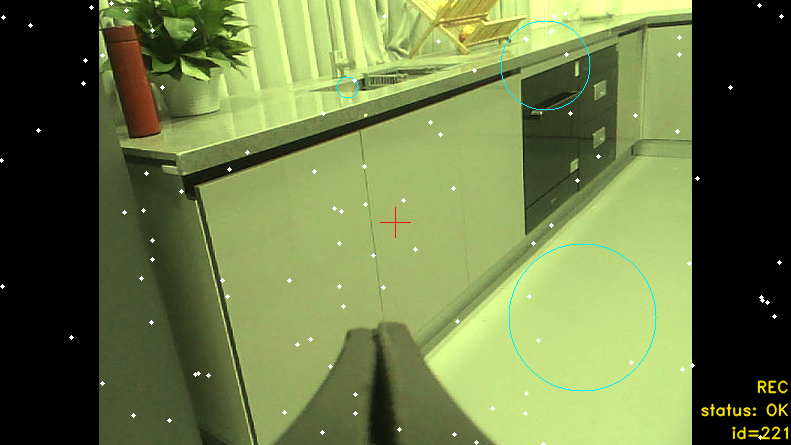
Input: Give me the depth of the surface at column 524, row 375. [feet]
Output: 4.9 feet
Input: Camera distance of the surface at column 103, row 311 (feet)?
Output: 2.8 feet
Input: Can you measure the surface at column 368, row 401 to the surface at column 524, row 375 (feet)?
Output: 4.9 feet
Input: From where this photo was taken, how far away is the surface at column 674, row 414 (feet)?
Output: 4.5 feet
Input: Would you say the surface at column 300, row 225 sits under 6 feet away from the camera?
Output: yes
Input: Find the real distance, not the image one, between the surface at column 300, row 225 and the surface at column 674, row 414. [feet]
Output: 3.3 feet
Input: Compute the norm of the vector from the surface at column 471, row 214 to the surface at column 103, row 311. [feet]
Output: 4.2 feet
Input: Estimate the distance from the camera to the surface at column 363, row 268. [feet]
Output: 4.6 feet
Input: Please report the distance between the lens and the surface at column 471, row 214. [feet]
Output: 6.2 feet
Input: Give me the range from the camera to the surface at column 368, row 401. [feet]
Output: 0.3 feet
